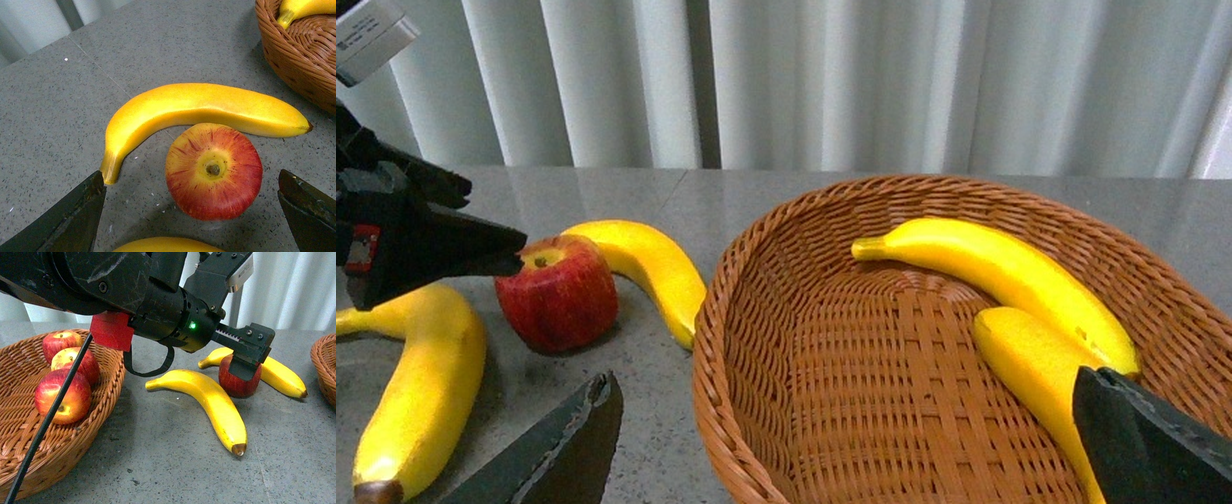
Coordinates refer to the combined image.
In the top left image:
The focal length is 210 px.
Operator: How far is the apple at pixel x=214, y=171 from the end effector fingertips?
(1) 18mm (2) 35mm
Robot: 2
Operator: Is the banana at pixel x=204, y=107 less than 200mm away from the gripper tips or not?
(1) No (2) Yes
Robot: 2
